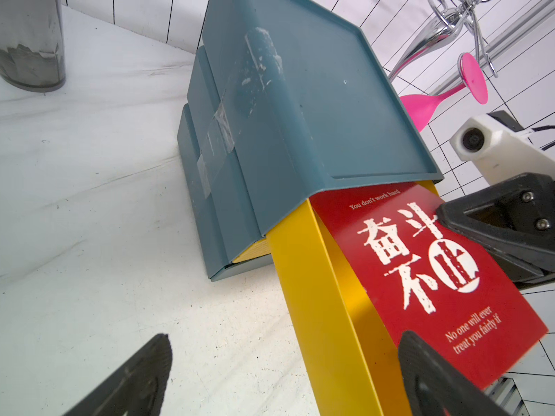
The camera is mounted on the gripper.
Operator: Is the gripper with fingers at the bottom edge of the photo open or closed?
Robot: It is open, with its two fingers wide apart.
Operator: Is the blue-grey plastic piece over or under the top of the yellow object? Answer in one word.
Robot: Over
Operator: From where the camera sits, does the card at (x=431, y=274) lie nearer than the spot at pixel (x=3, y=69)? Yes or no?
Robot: yes
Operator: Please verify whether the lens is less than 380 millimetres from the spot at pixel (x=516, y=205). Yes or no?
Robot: yes
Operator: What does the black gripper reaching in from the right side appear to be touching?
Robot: It appears to be touching a red panel with white writing on it.
